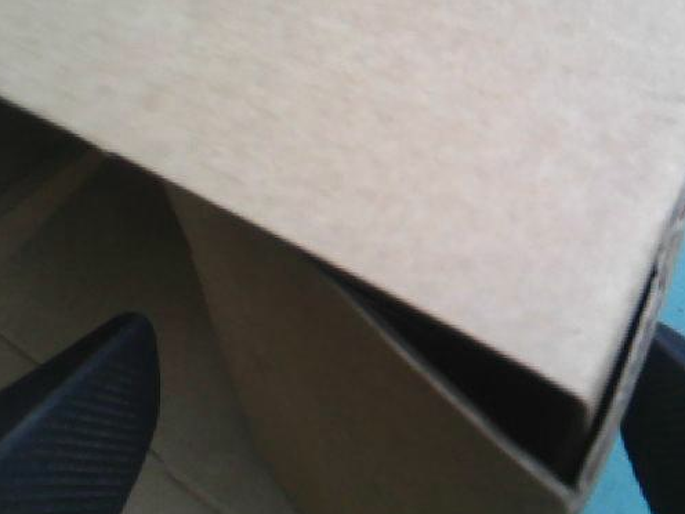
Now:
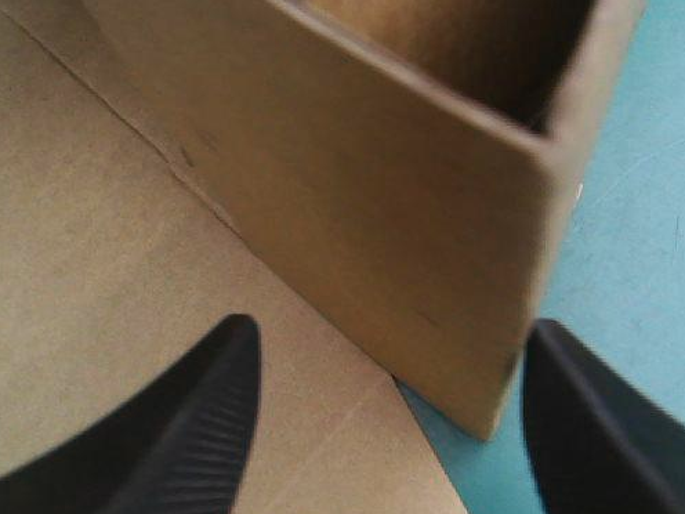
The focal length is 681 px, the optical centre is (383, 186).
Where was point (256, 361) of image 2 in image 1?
on the gripper
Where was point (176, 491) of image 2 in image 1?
on the gripper
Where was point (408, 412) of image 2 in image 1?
out of view
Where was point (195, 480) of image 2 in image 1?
on the gripper
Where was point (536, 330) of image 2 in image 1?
on the gripper
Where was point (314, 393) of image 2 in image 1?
out of view
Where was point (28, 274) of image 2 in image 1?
out of view
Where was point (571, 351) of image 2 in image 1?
on the gripper
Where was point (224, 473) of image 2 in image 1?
on the gripper
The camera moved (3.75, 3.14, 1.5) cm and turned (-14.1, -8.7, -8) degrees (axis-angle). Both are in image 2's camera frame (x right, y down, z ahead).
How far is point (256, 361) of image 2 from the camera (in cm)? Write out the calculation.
Same point in image 1: it moves with the camera, so can't triangulate
Estimated depth ≈ 11.8 cm
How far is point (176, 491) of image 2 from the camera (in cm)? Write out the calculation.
Same point in image 1: it moves with the camera, so can't triangulate
Estimated depth ≈ 7.9 cm
